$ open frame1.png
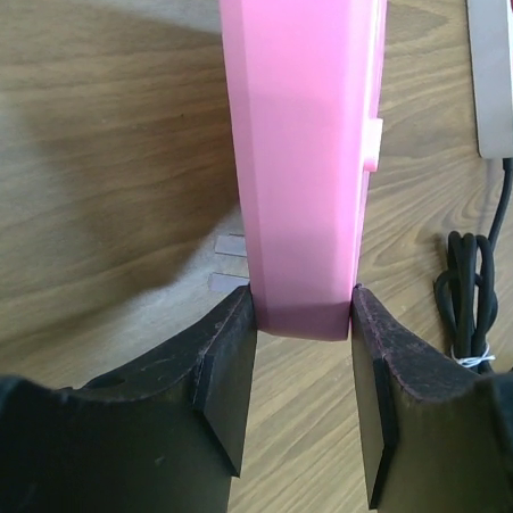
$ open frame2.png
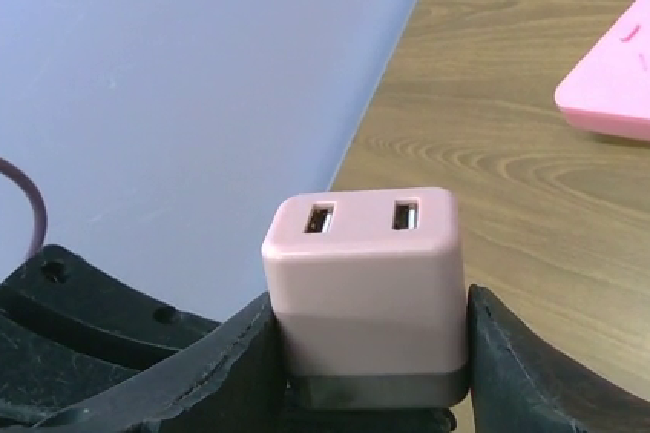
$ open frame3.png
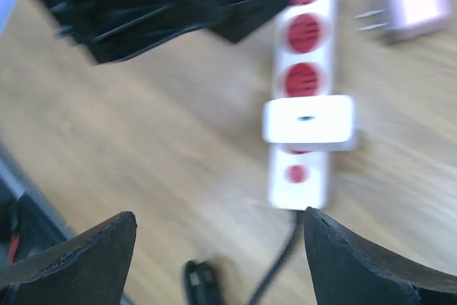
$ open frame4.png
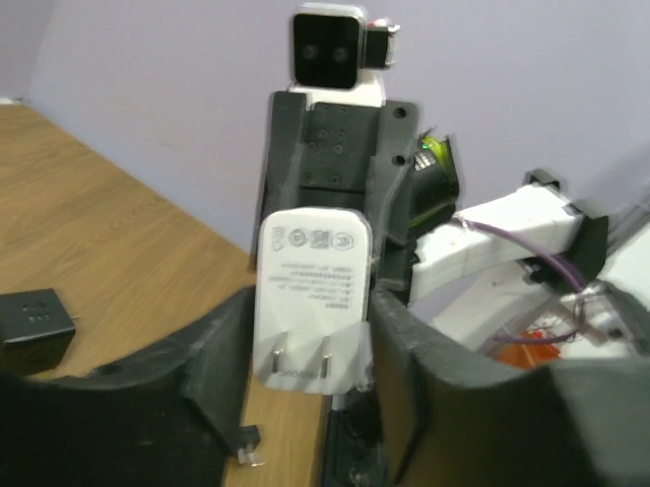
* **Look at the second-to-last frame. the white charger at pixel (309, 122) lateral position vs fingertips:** Right by 59 mm.
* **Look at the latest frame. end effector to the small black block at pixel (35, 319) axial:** 95 mm.
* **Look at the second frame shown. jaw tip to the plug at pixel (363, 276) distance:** 32 mm.
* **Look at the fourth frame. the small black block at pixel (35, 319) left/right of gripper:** Left.
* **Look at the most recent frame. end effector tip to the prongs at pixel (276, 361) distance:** 32 mm.
